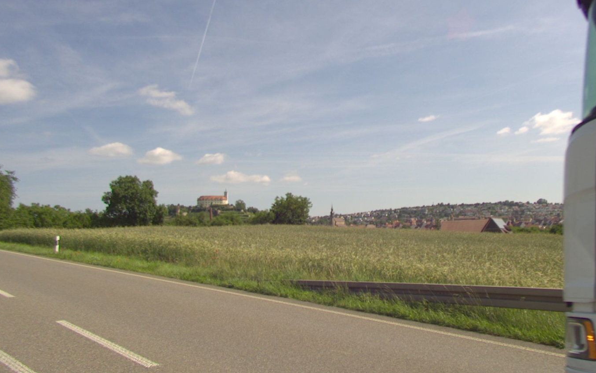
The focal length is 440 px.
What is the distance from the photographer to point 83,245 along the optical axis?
84.2ft

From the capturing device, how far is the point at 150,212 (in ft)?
236

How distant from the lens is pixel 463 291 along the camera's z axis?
1081 centimetres

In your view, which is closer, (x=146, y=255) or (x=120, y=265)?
(x=120, y=265)

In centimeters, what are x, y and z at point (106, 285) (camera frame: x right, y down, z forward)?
(-487, 246, 1152)

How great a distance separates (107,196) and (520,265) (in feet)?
226

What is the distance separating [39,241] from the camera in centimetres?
3196

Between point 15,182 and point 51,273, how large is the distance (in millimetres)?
77687

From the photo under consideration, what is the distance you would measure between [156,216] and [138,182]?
591 cm

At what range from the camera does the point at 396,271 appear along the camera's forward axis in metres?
11.6

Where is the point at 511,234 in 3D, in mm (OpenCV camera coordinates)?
(19001, 4132, 37474)

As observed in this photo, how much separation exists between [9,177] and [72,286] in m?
81.1

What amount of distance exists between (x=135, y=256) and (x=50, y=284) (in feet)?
31.5

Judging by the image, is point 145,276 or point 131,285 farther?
point 145,276

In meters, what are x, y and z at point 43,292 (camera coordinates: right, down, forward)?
(-5.64, 2.31, 10.14)

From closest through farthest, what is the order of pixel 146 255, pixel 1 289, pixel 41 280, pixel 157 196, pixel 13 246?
pixel 1 289
pixel 41 280
pixel 146 255
pixel 13 246
pixel 157 196

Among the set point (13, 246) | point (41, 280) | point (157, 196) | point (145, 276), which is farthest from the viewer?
point (157, 196)

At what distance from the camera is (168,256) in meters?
19.4

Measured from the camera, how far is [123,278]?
42.2 feet

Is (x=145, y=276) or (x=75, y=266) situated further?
(x=75, y=266)

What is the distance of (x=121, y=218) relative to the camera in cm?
7387

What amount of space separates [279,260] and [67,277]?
20.7ft

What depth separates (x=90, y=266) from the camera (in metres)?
17.6
